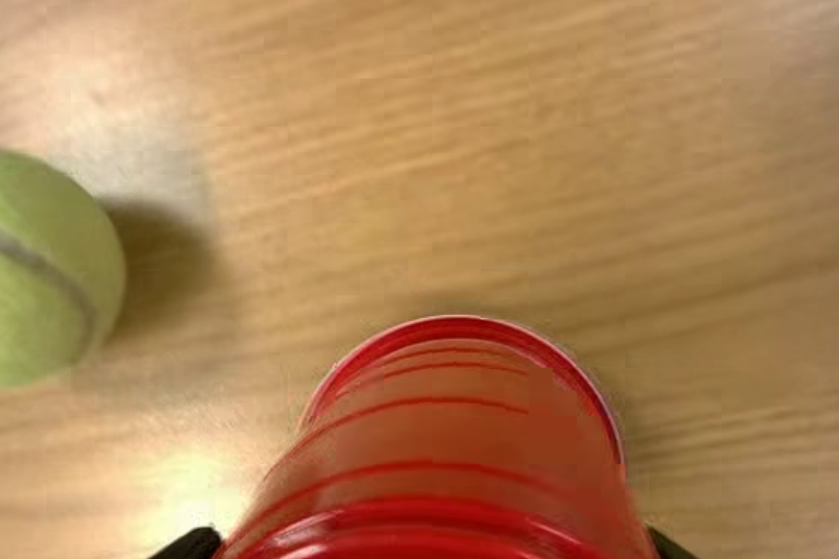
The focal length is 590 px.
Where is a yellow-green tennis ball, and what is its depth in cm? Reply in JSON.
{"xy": [35, 249], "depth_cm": 14.0}
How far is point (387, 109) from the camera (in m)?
0.182
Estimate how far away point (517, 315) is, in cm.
18.2
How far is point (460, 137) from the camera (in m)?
0.180
